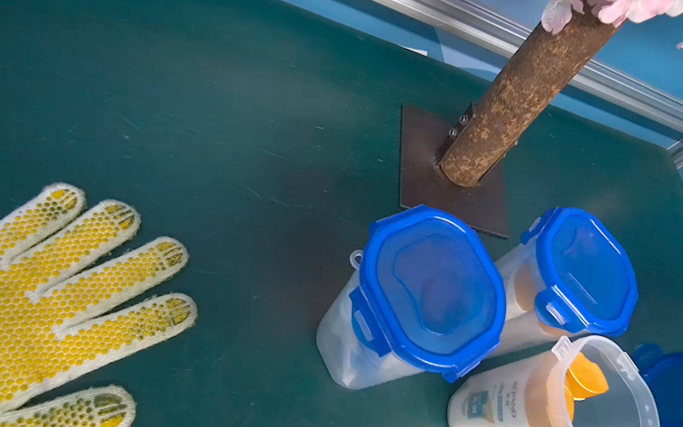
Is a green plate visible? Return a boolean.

false

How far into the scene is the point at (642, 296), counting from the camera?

0.426 meters

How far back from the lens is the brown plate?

0.395 meters

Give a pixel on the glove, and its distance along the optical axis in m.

(0, 341), 0.245 meters

